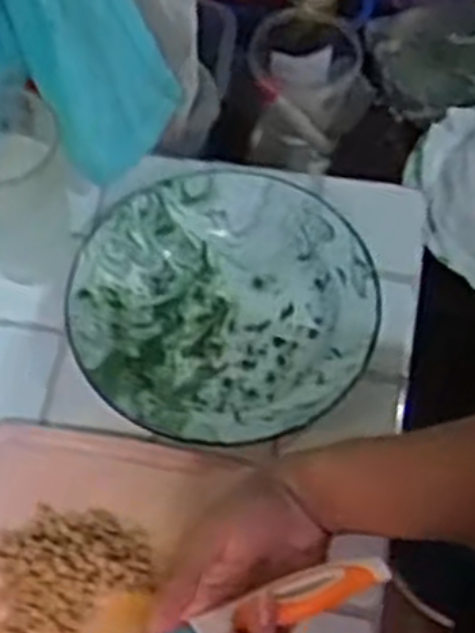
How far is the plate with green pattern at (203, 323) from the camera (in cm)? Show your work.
Opposite edges: (62, 309), (382, 309)
True size ≈ 22.8 cm
Size in pixels = 382 - 62 = 320 px
Focal length ≈ 1010 px
Depth = focal length * true size / size in pixels = 1010 * 22.8 / 320 = 72.0 cm
